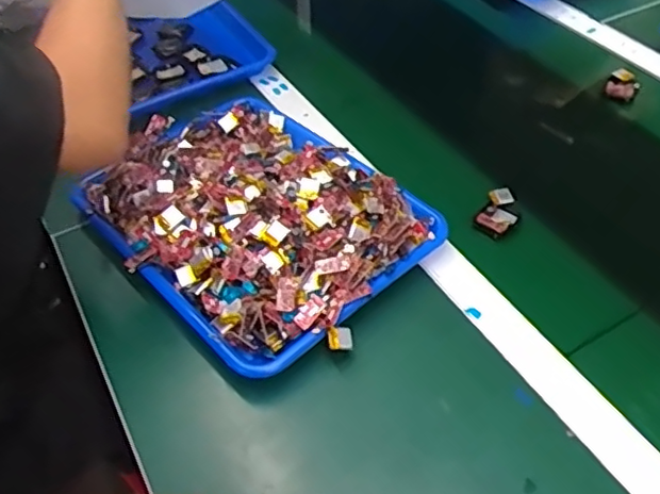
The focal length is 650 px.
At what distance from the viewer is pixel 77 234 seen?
2.218 feet

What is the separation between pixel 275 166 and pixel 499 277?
25.2 cm

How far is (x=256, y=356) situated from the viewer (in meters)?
0.540

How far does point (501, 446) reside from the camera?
494 millimetres

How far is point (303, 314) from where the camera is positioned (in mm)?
541

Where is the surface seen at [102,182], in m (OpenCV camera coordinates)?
(-0.240, -0.068, 0.687)

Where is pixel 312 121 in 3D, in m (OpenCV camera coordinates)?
(-0.022, -0.154, 0.803)

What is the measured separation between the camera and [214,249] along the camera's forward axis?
588 mm

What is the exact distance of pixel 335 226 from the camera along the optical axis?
1.962 ft

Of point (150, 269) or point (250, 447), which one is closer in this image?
point (250, 447)

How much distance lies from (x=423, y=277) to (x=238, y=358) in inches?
6.91

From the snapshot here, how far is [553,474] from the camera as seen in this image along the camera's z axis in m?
0.477

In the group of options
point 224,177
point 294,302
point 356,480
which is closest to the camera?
point 356,480

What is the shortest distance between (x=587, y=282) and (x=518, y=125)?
2.330 ft

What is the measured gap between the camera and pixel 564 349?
0.558 metres

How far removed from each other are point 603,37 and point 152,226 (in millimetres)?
647

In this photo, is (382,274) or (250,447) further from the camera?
(382,274)

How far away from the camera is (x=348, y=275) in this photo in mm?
557

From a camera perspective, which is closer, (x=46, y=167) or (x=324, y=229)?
(x=46, y=167)

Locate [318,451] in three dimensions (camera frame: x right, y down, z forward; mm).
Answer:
(-9, 158, 501)

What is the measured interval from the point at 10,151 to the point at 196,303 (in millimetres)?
199

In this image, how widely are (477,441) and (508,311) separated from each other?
129 millimetres

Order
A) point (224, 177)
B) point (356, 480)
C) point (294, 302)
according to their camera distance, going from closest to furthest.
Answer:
point (356, 480)
point (294, 302)
point (224, 177)
